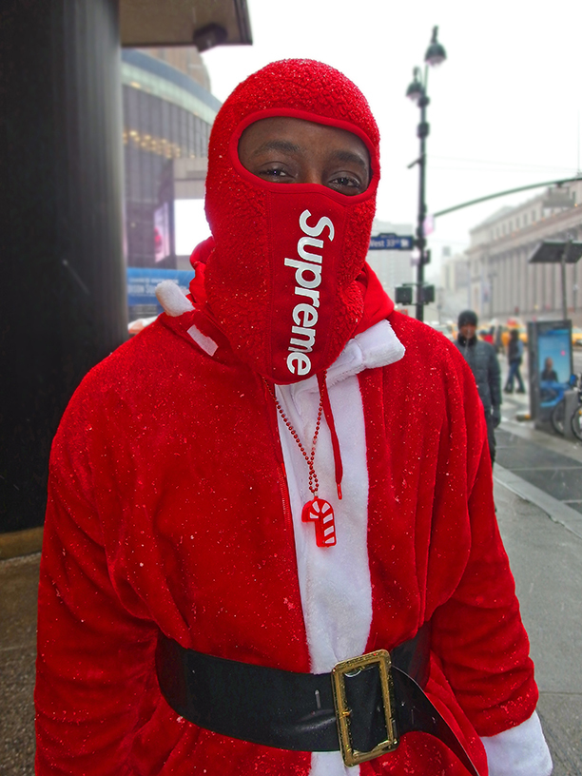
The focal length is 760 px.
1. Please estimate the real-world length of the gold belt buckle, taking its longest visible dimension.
Around 10.5 cm, longest side.
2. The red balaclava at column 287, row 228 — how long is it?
It's 32.3 cm long.
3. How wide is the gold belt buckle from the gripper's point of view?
Around 5.7 cm across.
